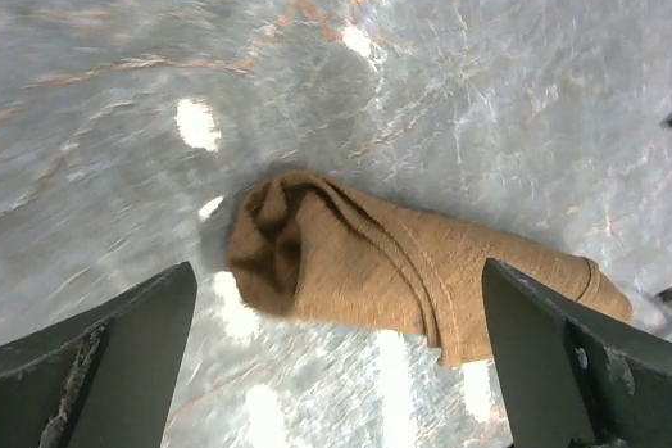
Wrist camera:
Question: From fingertips to the brown napkin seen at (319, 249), what's the distance? Answer in m.
Answer: 0.033 m

